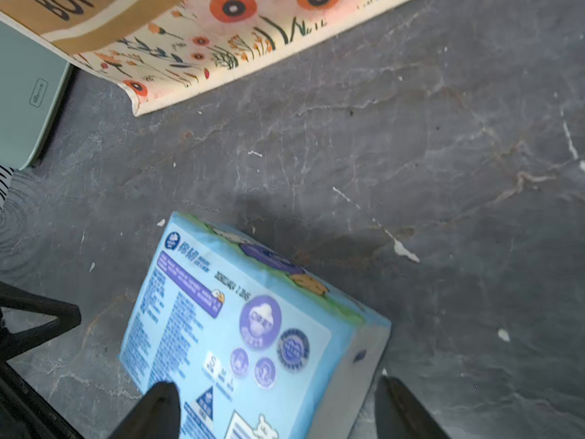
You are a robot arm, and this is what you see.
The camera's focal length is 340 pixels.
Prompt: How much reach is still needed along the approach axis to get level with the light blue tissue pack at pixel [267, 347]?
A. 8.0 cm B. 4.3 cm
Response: B. 4.3 cm

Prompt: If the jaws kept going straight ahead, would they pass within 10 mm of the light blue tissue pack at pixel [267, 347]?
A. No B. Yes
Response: A. No

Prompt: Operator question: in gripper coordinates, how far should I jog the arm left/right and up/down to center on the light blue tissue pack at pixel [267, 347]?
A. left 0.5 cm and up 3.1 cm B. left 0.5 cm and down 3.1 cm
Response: B. left 0.5 cm and down 3.1 cm

